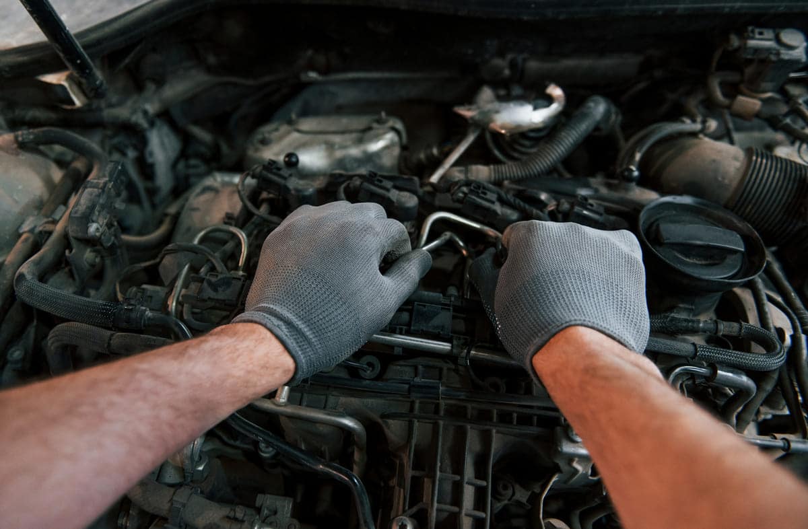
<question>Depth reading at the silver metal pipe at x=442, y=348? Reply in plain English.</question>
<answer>Close to 43 centimetres.</answer>
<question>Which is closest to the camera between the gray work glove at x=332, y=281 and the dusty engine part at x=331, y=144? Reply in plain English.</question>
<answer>Going with the gray work glove.</answer>
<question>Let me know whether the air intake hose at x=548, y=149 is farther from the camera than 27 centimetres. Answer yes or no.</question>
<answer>yes</answer>
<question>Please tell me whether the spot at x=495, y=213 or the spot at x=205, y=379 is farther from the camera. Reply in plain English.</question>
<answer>It's the spot at x=495, y=213.</answer>
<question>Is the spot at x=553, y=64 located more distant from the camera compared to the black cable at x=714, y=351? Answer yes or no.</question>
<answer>yes</answer>
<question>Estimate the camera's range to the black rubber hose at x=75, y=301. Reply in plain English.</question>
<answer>Looks like 43 centimetres.</answer>
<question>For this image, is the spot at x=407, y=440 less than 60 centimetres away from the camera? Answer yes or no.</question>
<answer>yes</answer>
